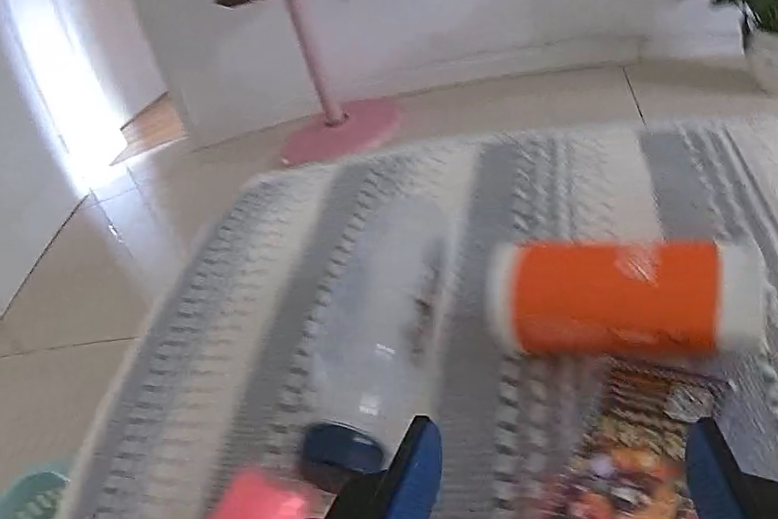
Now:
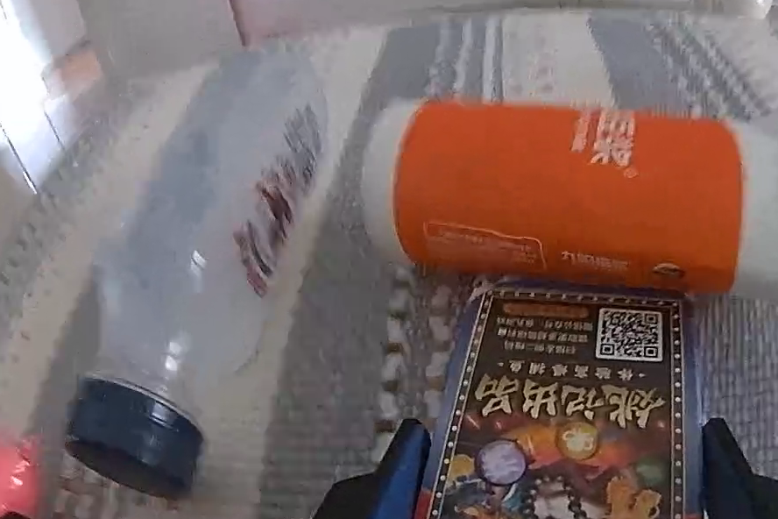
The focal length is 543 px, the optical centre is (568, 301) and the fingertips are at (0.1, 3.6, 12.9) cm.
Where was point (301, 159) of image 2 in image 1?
[435, 273]
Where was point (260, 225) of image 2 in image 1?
[414, 322]
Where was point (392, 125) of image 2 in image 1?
[504, 261]
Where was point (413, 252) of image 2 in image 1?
[522, 343]
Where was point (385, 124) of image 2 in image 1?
[498, 264]
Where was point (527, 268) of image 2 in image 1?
[591, 353]
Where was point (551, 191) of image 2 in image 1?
[608, 301]
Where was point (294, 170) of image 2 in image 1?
[432, 282]
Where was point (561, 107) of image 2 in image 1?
[613, 243]
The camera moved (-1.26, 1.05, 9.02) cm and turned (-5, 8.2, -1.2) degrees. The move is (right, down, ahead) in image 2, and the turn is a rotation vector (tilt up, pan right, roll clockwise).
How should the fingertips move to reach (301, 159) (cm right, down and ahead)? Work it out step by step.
Same point in image 1: (435, 273)
Lens distortion: too large to triangulate
Depth ≈ 16.8 cm
Right of the camera ≈ -9.3 cm
Down from the camera ≈ -5.0 cm
From the fingertips = (right, down, depth) - fingertips = (-9.3, -5.0, 16.8) - (0.1, 3.6, 12.9) = (-9.4, -8.6, 3.9) cm
If I closed now, would that point be between the fingertips? no
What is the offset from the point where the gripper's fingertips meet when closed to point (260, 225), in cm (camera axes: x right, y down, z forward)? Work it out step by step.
Same point in image 1: (414, 322)
Lens distortion: too large to triangulate
Depth ≈ 14.1 cm
Right of the camera ≈ -9.1 cm
Down from the camera ≈ -2.2 cm
From the fingertips = (right, down, depth) - fingertips = (-9.1, -2.2, 14.1) - (0.1, 3.6, 12.9) = (-9.2, -5.8, 1.2) cm
If I closed now, would that point be between the fingertips? no
